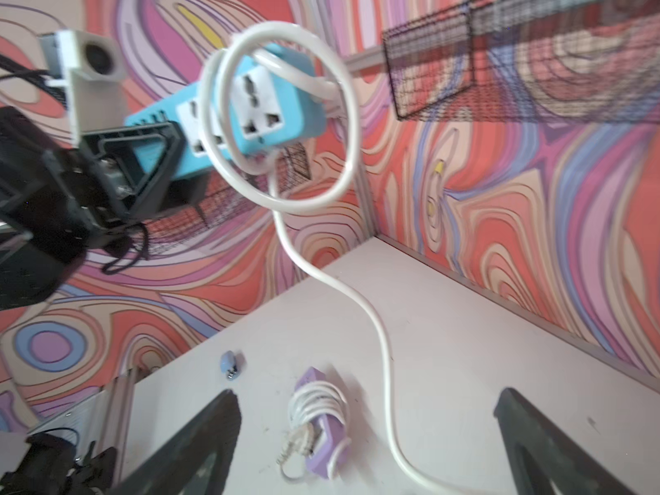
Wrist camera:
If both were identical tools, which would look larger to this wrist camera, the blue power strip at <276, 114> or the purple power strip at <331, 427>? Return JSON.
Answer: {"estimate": "the blue power strip"}
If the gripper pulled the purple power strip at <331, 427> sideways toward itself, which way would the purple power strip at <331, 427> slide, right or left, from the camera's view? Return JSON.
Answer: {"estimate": "right"}
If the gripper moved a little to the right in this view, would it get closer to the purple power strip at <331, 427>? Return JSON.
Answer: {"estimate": "no"}
